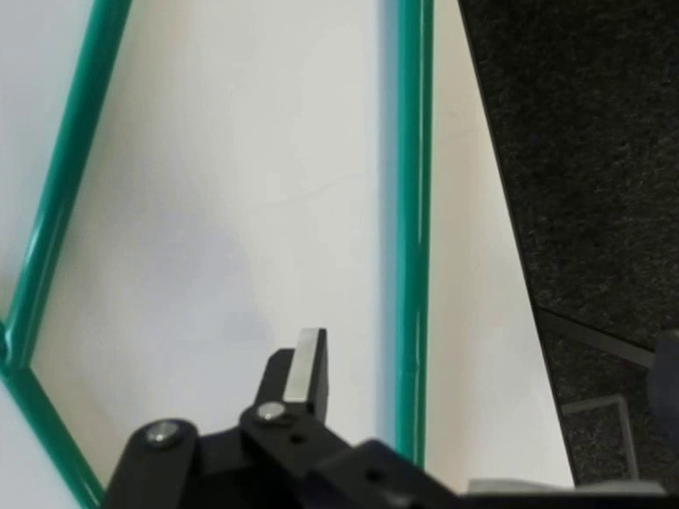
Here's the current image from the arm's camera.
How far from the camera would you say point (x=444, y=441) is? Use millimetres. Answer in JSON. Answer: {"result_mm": 184}
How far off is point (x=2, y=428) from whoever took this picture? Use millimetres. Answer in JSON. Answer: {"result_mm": 192}
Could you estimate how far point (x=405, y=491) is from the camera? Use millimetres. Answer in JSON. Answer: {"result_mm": 85}
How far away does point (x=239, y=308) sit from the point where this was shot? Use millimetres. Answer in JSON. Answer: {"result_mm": 180}
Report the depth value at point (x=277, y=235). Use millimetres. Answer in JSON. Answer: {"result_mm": 174}
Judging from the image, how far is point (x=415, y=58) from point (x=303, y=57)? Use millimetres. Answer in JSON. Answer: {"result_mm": 30}
